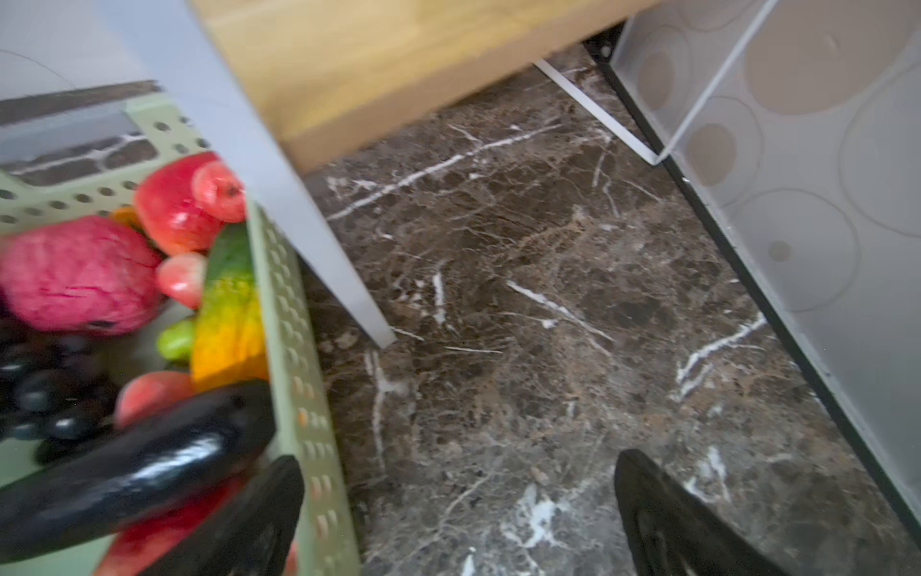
Q1. How far sideways, vertically and forward or back is the green basket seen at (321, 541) from the tool tip? (in mm)
A1. 55 millimetres left, 57 millimetres down, 11 millimetres forward.

Q2. gripper pushed 50 millimetres where it points... still short of the eggplant seen at (193, 445)? Answer yes or no.
A2. No.

Q3. Must the end effector translate rightward to align with the eggplant seen at (193, 445)? Answer yes or no.
A3. No.

